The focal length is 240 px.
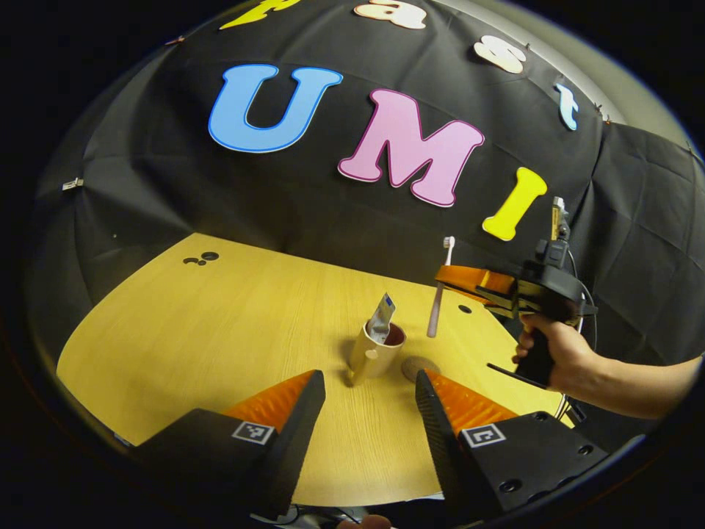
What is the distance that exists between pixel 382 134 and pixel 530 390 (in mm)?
838

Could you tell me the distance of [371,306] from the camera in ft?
1.977

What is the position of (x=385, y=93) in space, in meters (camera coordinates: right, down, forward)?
(0.068, -0.491, 0.442)

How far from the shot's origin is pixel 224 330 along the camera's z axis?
37.2 cm

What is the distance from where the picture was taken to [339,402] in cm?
30.9

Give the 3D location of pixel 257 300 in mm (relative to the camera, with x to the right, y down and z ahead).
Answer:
(-212, 87, 487)

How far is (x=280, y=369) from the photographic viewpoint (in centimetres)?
33.8

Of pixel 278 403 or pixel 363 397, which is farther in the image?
pixel 363 397

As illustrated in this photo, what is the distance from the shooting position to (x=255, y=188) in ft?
1.879

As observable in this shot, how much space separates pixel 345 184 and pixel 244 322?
1.469ft

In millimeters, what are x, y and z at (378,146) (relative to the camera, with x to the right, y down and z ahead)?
(59, -341, 529)

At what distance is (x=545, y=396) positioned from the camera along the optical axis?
360 mm

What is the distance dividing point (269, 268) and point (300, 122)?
0.439 meters

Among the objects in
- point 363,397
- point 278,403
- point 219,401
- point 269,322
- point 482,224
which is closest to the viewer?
point 278,403

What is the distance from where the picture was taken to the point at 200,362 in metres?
0.287

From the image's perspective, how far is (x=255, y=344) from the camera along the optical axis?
0.371 meters

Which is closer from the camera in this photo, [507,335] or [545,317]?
[545,317]

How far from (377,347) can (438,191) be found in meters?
0.512

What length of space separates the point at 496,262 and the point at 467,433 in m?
0.876

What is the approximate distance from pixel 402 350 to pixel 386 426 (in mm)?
214

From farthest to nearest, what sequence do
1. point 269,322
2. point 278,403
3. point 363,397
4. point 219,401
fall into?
point 269,322 → point 363,397 → point 219,401 → point 278,403

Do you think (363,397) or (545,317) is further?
(363,397)

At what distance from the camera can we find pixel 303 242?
0.689 m
